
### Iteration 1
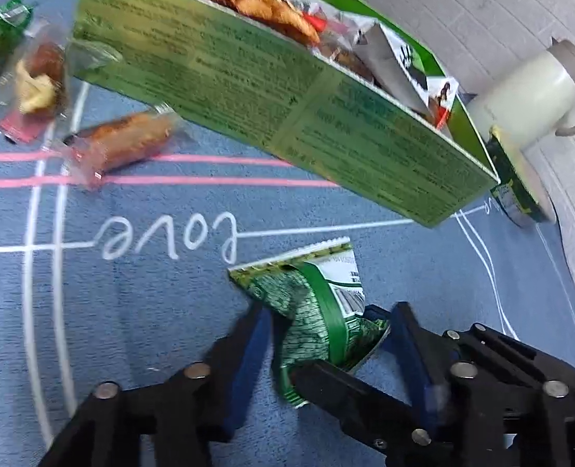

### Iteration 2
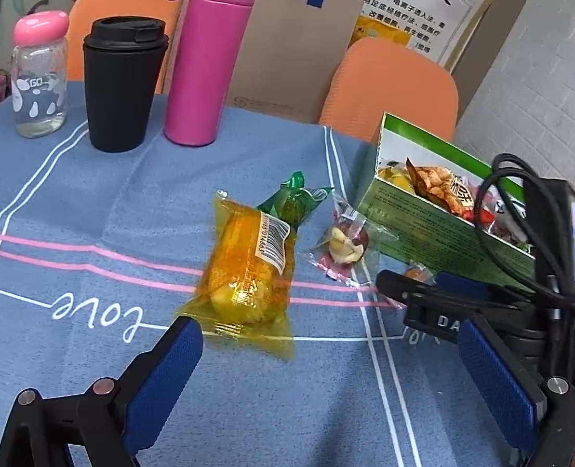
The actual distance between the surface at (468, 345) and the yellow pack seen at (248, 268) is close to 12 cm.
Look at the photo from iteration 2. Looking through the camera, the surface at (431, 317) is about 16 cm away.
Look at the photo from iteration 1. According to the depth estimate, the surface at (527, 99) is 38 cm from the camera.
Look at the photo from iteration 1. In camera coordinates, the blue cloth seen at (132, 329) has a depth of 11 cm.
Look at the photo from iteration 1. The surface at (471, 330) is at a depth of 15 cm.
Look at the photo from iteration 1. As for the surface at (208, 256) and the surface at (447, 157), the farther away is the surface at (447, 157).
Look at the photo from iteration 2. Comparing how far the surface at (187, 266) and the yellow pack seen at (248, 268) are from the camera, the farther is the surface at (187, 266).
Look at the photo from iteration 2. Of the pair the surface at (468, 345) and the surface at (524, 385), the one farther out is the surface at (468, 345).
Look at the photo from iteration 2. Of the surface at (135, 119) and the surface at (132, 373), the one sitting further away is the surface at (135, 119).
